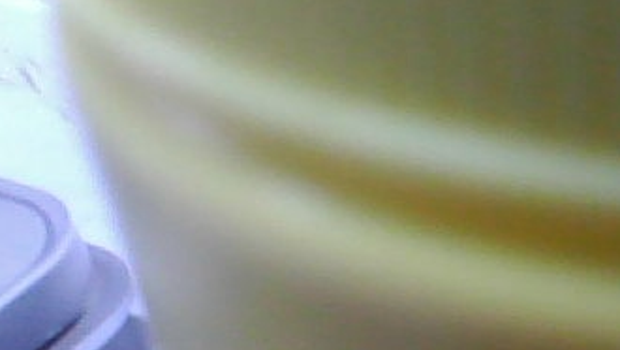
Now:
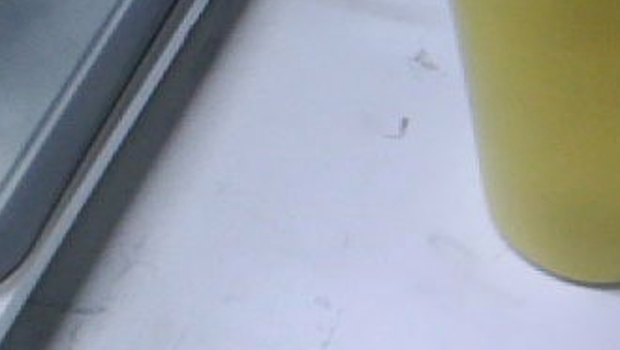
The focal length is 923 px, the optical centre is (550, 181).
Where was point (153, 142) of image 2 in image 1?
out of view
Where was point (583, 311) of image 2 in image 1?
out of view
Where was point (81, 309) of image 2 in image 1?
out of view
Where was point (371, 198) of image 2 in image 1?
out of view
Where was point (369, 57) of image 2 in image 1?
out of view
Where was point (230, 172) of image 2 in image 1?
out of view
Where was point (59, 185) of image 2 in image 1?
out of view
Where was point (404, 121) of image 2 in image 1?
out of view
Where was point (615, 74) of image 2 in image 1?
out of view
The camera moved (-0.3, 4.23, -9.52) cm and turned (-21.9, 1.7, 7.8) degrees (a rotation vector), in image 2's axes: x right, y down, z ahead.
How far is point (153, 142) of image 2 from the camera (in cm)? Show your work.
Match in image 1: out of view, so can't triangulate
Depth by eye ≈ 26.5 cm
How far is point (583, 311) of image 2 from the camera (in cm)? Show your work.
Match in image 1: out of view, so can't triangulate
Depth by eye ≈ 23.3 cm
